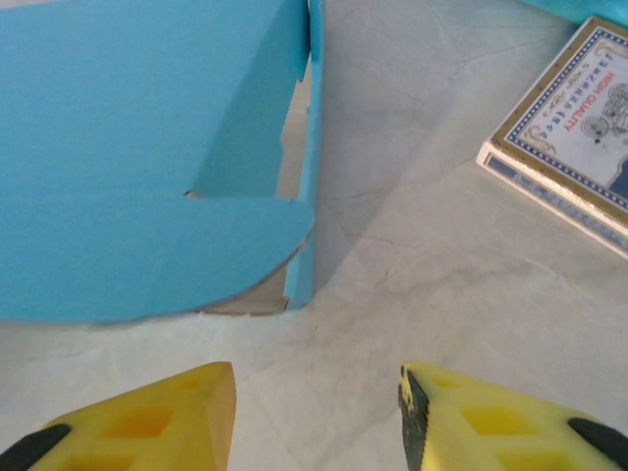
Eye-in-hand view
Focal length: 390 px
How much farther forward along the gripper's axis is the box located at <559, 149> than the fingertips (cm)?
5.7 cm
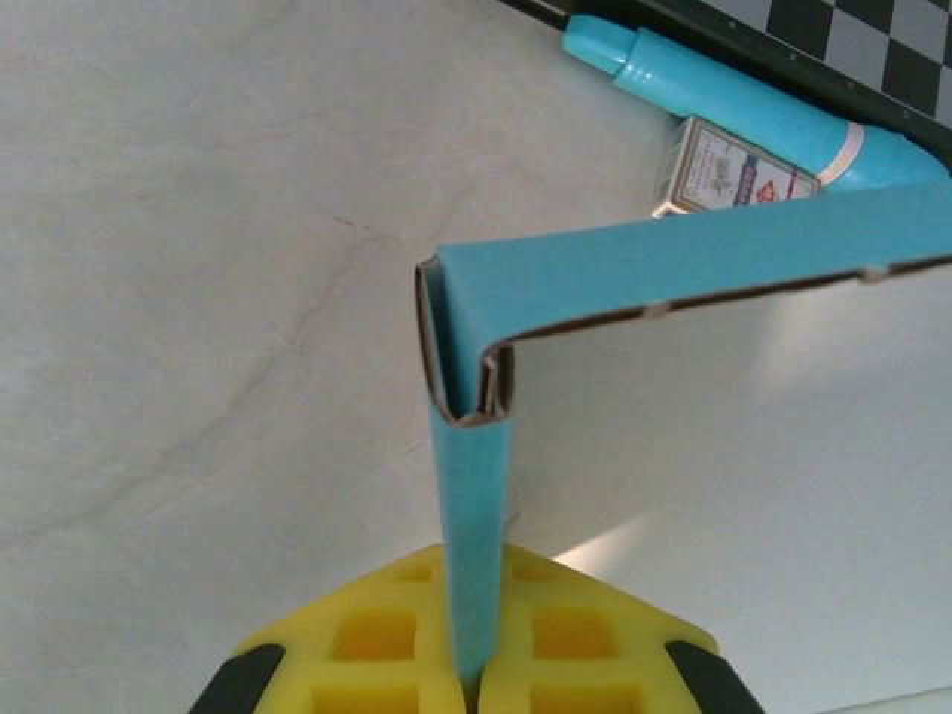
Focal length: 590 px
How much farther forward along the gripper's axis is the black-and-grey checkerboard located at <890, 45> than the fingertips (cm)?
32.0 cm
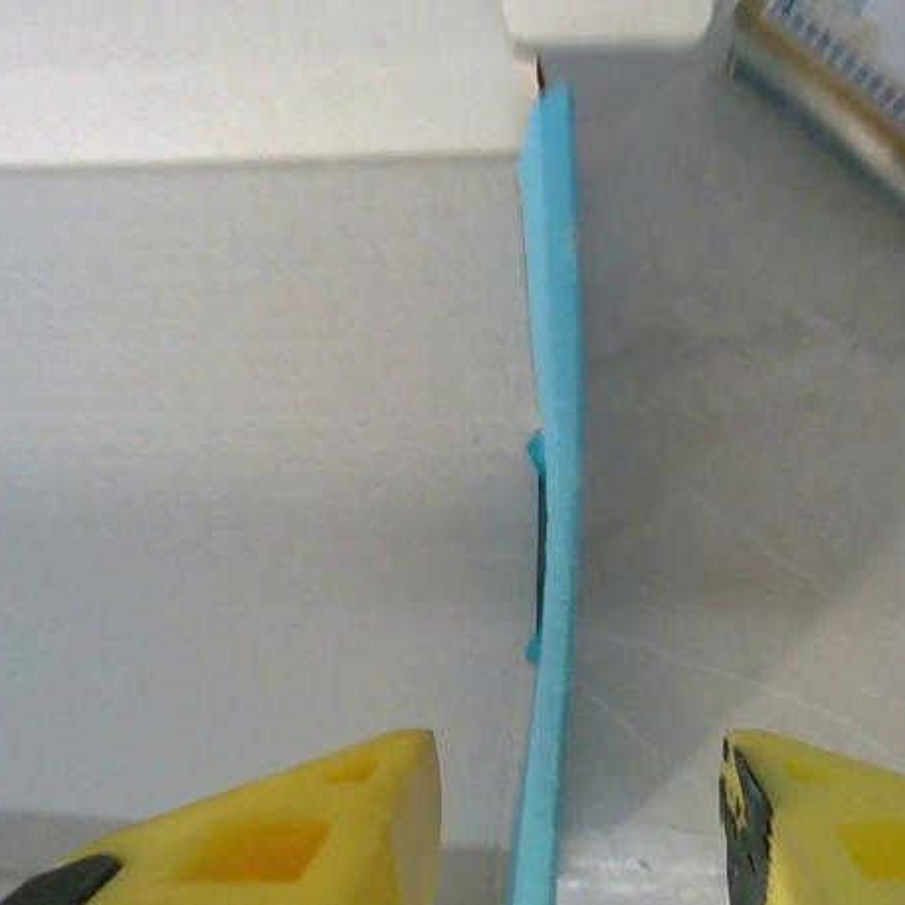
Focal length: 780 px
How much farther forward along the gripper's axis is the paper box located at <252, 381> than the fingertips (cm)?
6.1 cm
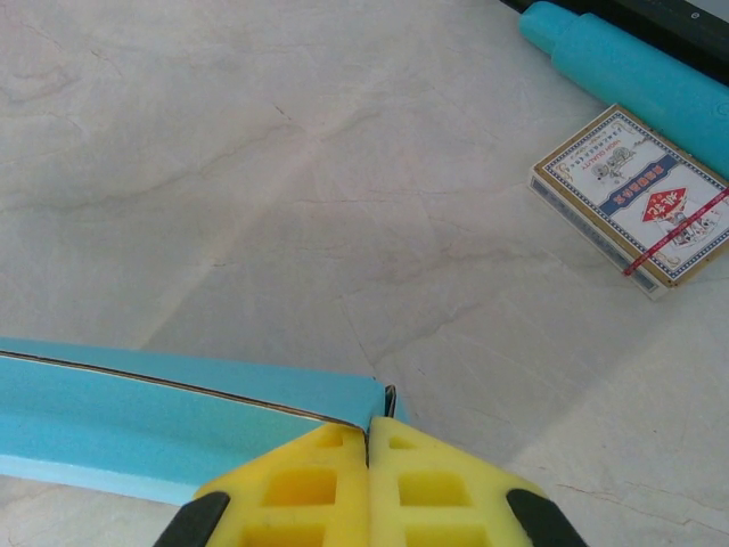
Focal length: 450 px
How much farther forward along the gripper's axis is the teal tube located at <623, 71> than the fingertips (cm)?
18.6 cm
